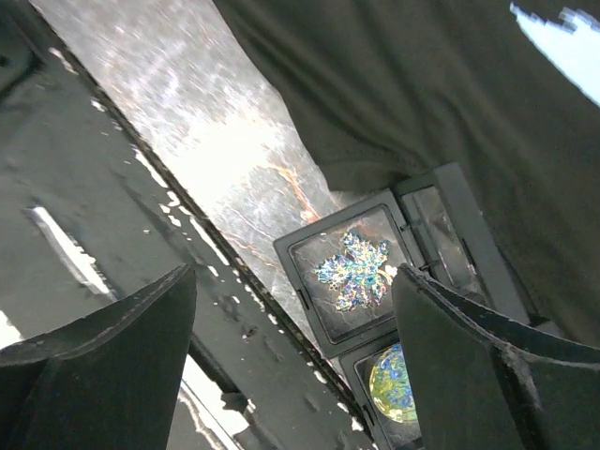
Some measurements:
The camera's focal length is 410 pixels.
### Are the gripper fingertips closer than 10 in to the T-shirt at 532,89?
Yes.

### Can you tell me the distance from the gripper's fingers to the case at 342,255 in inches? A rough figure will do.
Approximately 3 in.

